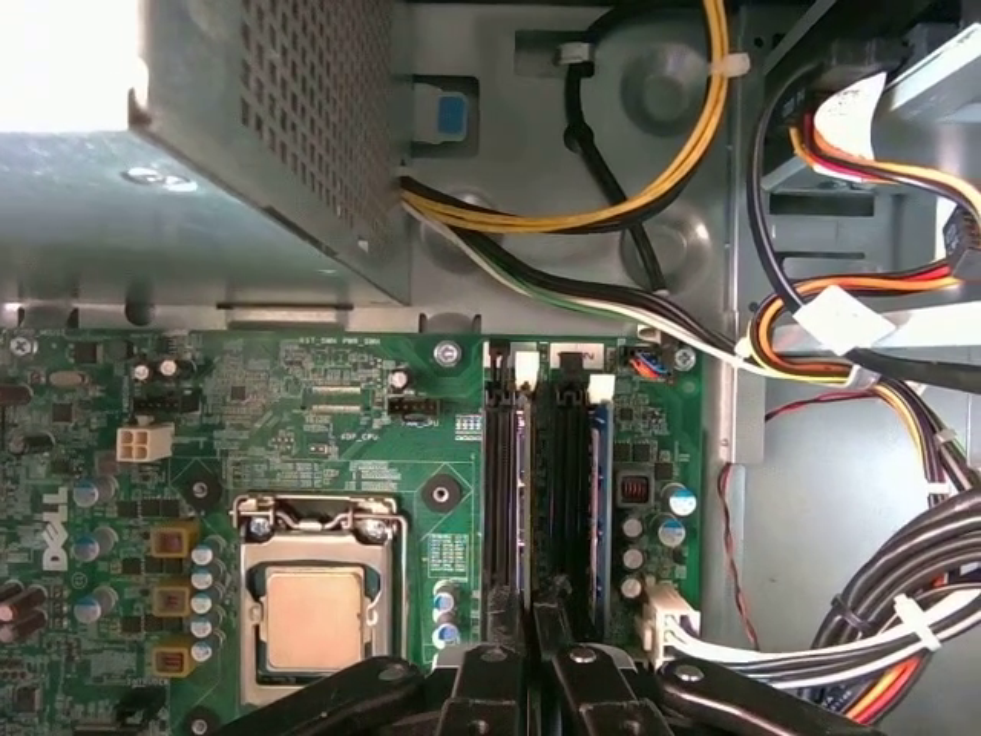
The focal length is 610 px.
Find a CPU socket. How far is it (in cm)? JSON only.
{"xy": [322, 581], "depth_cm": 18.3}
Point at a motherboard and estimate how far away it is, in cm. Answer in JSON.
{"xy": [247, 512], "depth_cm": 18.5}
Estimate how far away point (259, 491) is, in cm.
18.7
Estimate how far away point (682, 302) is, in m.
0.196
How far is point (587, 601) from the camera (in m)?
0.168
